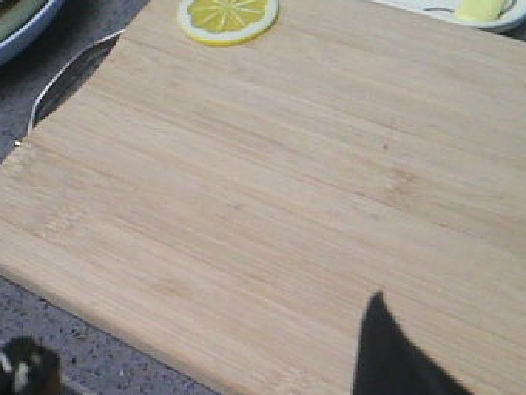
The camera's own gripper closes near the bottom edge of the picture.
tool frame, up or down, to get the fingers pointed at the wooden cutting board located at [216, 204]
You'd move down.

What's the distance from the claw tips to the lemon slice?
About 34.8 cm from the lemon slice.

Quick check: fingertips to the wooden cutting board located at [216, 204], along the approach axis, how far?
The wooden cutting board is 23.4 cm ahead.

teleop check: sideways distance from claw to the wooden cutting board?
1.0 cm to the right, approximately.

